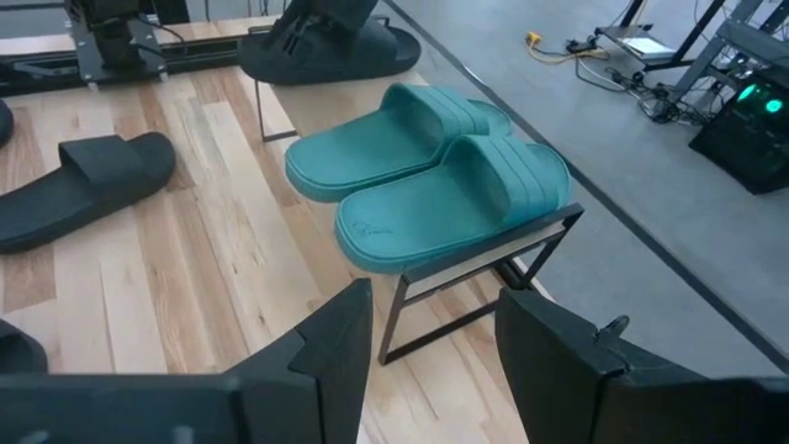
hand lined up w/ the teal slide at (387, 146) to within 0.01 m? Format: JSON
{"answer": false}
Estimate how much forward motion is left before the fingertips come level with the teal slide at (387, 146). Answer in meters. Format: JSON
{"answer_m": 0.318}
